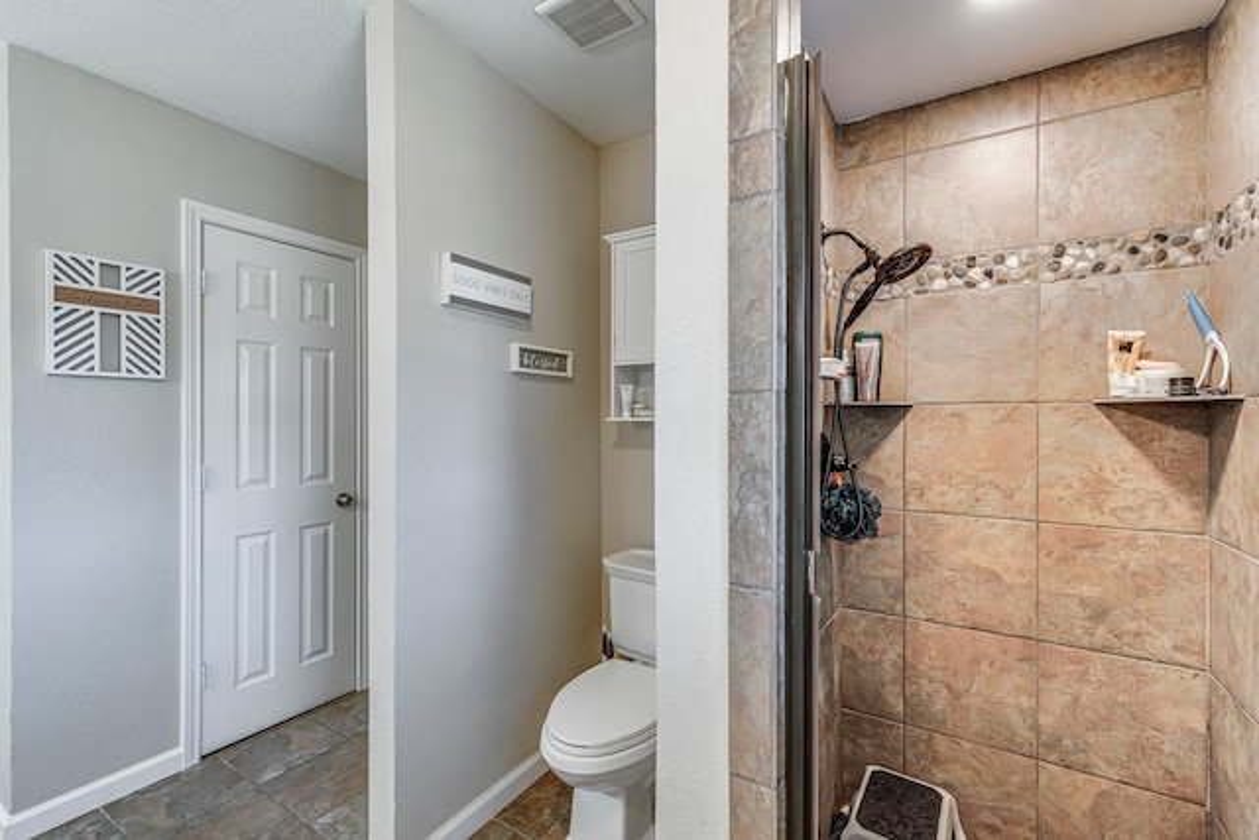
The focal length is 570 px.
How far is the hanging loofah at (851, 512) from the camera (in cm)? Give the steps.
Opposite edges: (820, 510), (882, 510)
True span ≈ 16.8 cm
Span in pixels = 882 - 820 = 62 px
Depth = focal length · true span / span in pixels = 570 · 16.8 / 62 = 154.5 cm
